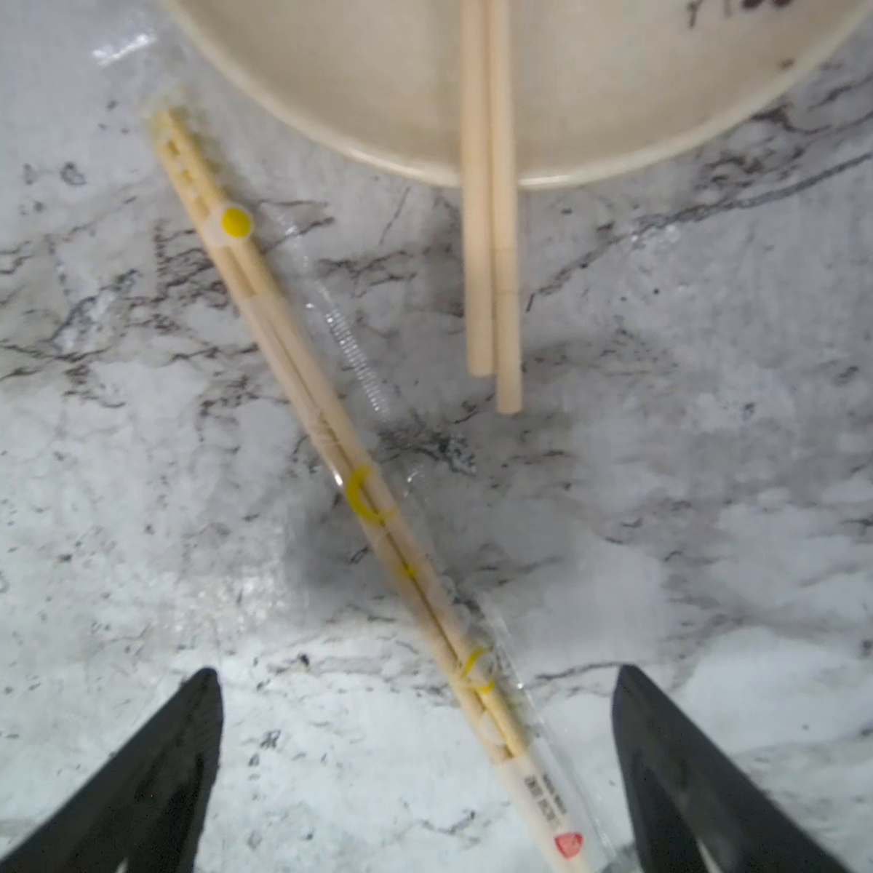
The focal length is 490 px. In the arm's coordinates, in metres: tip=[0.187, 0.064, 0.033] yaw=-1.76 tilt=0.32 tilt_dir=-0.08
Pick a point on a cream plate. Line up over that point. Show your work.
Cream plate: pixel (642, 77)
Going straight down, the gripper lands at: (425, 629)
Offset right in the image ~ 0.041 m
Offset up in the image ~ 0.112 m
Image right, in the arm's axes = (cos(yaw), sin(yaw)) = (cos(-1.76), sin(-1.76)) = (-0.188, -0.982)
Image up, in the arm's axes = (-sin(yaw), cos(yaw)) = (0.982, -0.188)
Move = offset right * image right + offset up * image up = 0.041 * (-0.188, -0.982) + 0.112 * (0.982, -0.188) = (0.102, -0.061) m
Target = tip + move = (0.187, 0.064) + (0.102, -0.061) = (0.289, 0.003) m
Length of the move = sqrt(0.102**2 + (-0.061)**2) = 0.119 m
Lined up before the move (within 0.02 m)? 0.119 >= 0.02, so no
